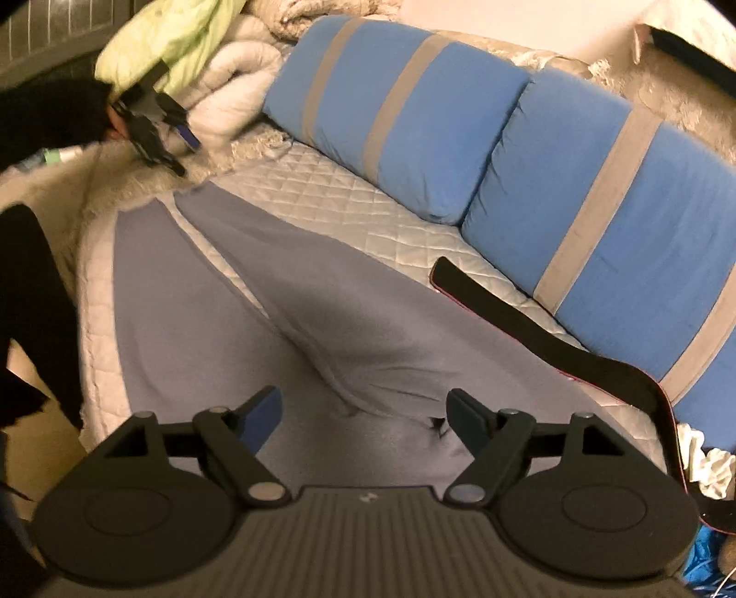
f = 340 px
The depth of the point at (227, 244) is 47.4 cm.
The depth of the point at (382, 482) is 25.9 cm.
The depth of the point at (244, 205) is 56.2 cm.
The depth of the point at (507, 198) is 44.3 cm.
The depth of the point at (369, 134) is 58.1 cm.
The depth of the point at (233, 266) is 44.3 cm.
